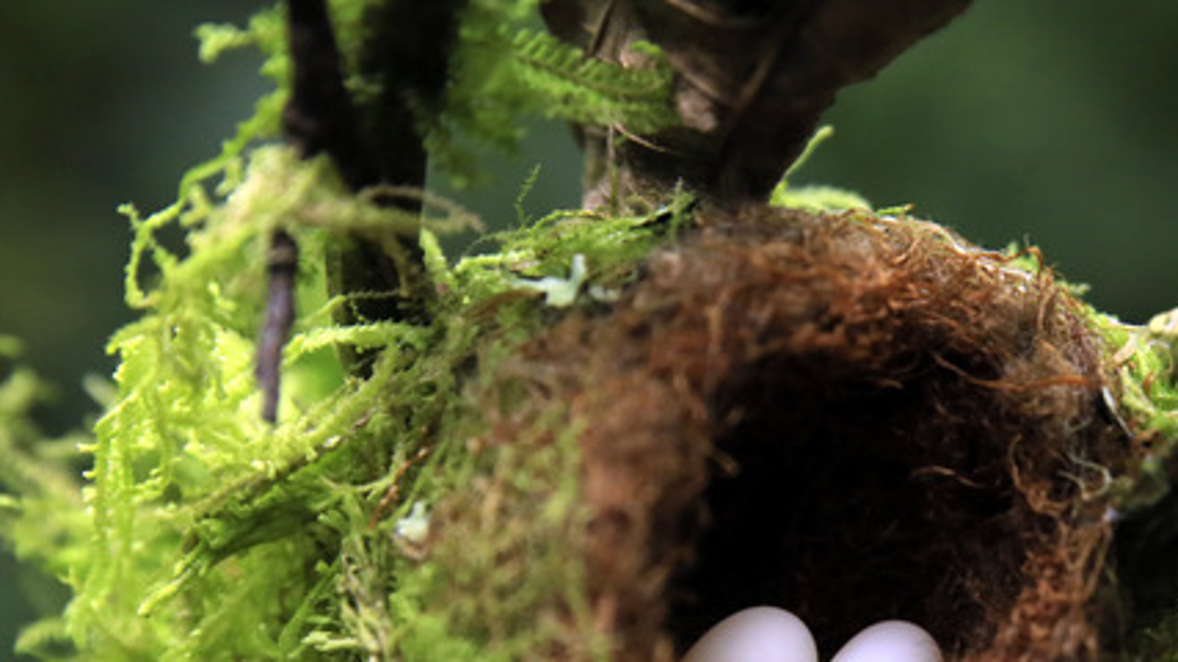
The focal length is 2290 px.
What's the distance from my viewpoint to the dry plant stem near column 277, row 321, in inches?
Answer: About 6.6 inches
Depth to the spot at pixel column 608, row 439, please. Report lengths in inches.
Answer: About 7.1 inches
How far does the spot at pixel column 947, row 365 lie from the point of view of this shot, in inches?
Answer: About 8.1 inches
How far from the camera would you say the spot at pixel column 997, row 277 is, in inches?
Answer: About 8.2 inches
